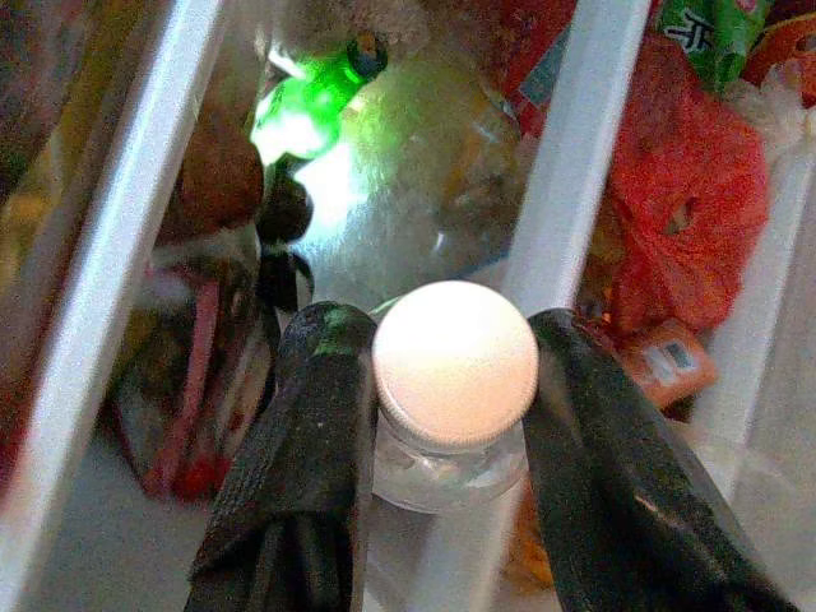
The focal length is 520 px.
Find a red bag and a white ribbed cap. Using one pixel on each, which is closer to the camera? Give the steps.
Red bag: at (686, 160), depth ≈ 31.7 cm
White ribbed cap: at (454, 347), depth ≈ 8.6 cm
Depths: 8.6 < 31.7
Answer: white ribbed cap
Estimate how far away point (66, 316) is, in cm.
14.1
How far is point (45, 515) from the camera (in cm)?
14.2
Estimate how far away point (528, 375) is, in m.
0.08
